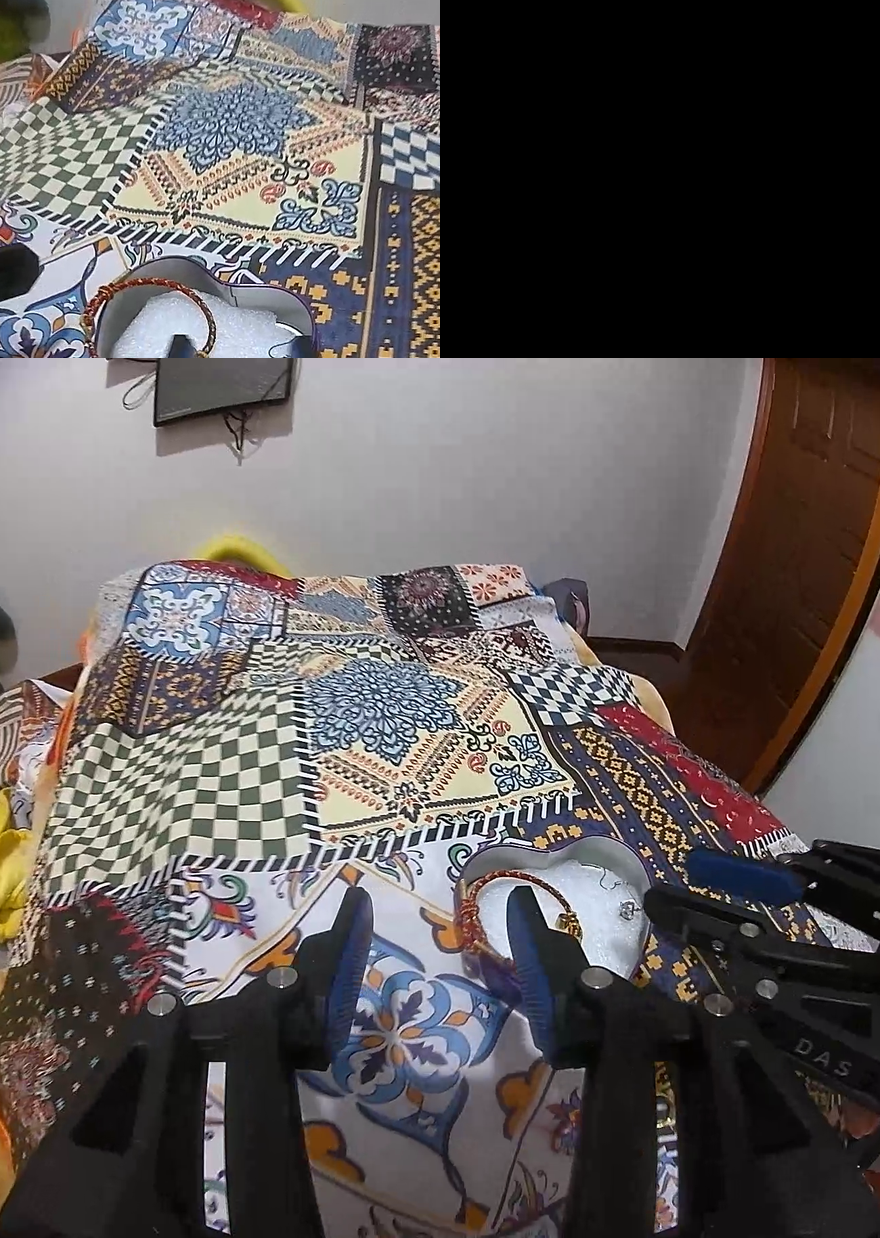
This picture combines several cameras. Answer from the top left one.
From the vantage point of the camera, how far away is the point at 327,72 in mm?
586

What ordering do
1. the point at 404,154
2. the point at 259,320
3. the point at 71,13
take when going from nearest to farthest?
1. the point at 259,320
2. the point at 404,154
3. the point at 71,13

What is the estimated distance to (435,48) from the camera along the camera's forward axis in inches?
22.02

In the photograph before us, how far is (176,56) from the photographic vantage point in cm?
56.4

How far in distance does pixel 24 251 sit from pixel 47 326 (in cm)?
10.7

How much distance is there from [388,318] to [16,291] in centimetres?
17.0

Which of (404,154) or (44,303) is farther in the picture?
(404,154)

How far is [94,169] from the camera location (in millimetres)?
321

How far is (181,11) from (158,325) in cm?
53.9

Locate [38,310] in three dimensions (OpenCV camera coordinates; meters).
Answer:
(-0.111, 0.075, 0.218)

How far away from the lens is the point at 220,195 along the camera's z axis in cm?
26.5

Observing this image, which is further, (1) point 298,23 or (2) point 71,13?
(2) point 71,13

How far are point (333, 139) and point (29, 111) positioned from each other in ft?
1.176

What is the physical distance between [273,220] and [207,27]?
0.428 metres

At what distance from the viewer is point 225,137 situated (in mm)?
306

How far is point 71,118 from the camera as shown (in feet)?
1.533

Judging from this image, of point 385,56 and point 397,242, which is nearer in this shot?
point 397,242

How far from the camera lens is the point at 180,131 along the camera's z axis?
0.323 metres

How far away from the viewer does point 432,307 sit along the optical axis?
7.13 inches

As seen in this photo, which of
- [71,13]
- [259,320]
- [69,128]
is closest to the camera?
[259,320]

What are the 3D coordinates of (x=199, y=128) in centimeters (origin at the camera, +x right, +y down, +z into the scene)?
(-1.6, -4.1, 32.2)

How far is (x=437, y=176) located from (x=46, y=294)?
0.947 ft

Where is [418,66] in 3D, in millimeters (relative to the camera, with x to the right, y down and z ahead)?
(306, -188, 568)
